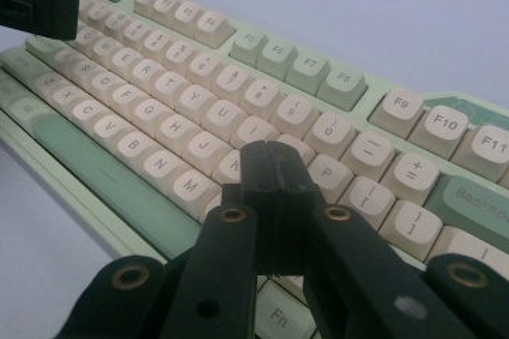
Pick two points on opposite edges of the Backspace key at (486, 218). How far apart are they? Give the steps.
Real size ≈ 1.8 cm
Edge pixels: (477, 237), (499, 194)
Size in the image = √((499 - 477)² + (237 - 194)²) = 48 px
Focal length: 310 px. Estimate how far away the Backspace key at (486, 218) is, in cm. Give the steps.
Distance from the camera = focal length · real size / size in the image = 310 · 1.8 / 48 = 11.6 cm
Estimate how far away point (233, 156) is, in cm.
13.6
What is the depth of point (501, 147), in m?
0.118
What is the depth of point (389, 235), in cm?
11.4
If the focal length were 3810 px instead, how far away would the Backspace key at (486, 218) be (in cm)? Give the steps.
Distance from the camera = focal length · real size / size in the image = 3810 · 1.8 / 48 = 142.9 cm
